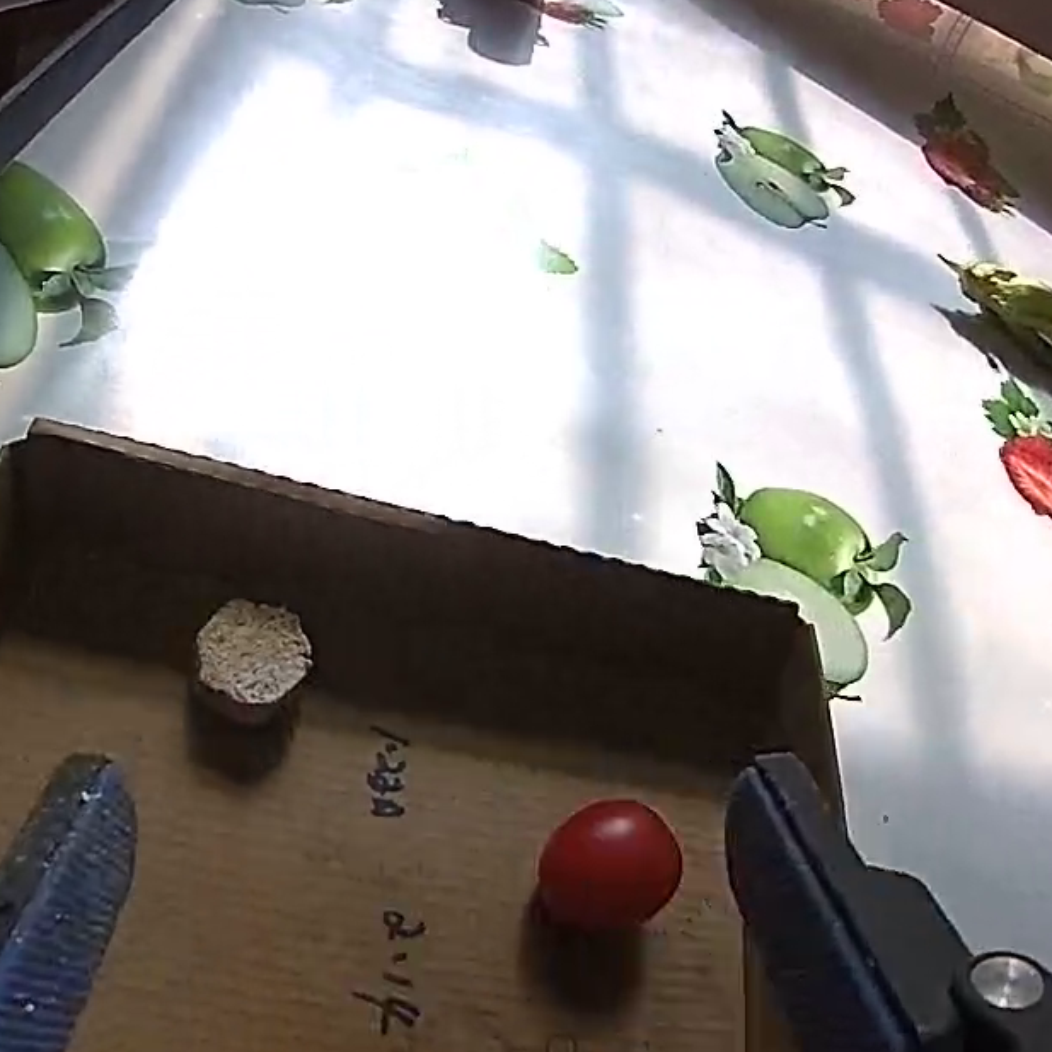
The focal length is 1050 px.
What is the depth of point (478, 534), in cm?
23.9
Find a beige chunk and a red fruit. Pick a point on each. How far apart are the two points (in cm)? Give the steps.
Beige chunk: at (253, 655), depth ≈ 22.7 cm
Red fruit: at (612, 863), depth ≈ 21.0 cm
Difference across the image ≈ 8.8 cm
Depth difference = 22.7 - 21.0 = 1.7 cm
Total distance = √(difference across the image² + depth difference²) = √(8.8² + 1.7²) = 9.0 cm
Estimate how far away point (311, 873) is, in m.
0.215
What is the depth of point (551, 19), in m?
0.507
